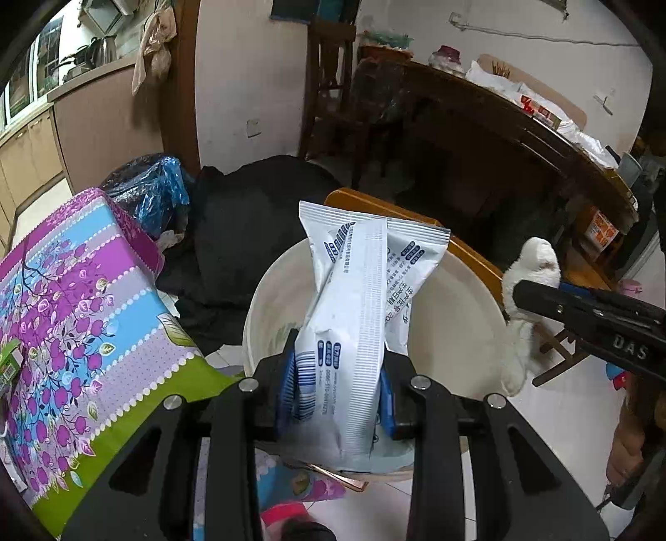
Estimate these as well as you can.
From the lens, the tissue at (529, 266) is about 13.1 centimeters away.
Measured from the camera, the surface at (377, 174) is 150.7 centimeters away.
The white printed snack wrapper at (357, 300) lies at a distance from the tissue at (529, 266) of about 12.2 centimeters.
